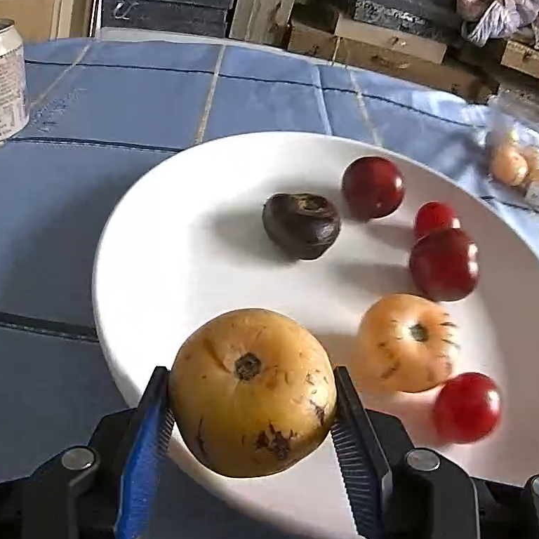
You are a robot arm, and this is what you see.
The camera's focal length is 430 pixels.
Would pulling the small red fruit at 465,406 toward the yellow spotted pear-like fruit at 253,393 mean dragging it to the right in the image? -> no
Would a student be correct in claiming the camera is closer to the dark fruit at 302,224 than to the yellow spotted pear-like fruit at 253,393? -> no
If the arm is centered on the dark fruit at 302,224 and needs to be centered on the pale orange fruit at 408,344, does it move right or left in the camera view? -> right
Tracing a straight line with your finger from the dark fruit at 302,224 toward the pale orange fruit at 408,344, do you move right or left? -> right
If this photo were printed mirror-reversed across a two-page spread, which page would the white plate at 180,239 be on, right or left? -> right
Scanning the photo from the right edge inward, does the yellow spotted pear-like fruit at 253,393 show up later than the small red fruit at 465,406? -> yes
